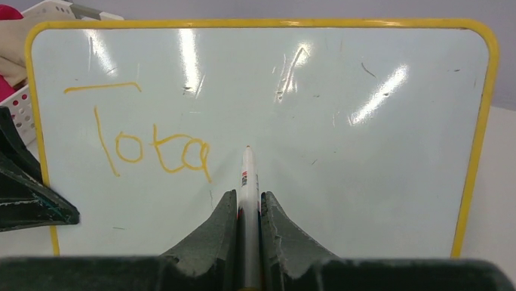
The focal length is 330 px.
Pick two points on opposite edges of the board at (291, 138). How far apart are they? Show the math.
Real size ≈ 34.4 cm
Endpoints: (38, 138), (482, 138)
Apparent size = 482 - 38 = 444 px
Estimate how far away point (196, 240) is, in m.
0.089
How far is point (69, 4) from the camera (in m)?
0.631
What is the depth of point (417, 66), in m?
0.216
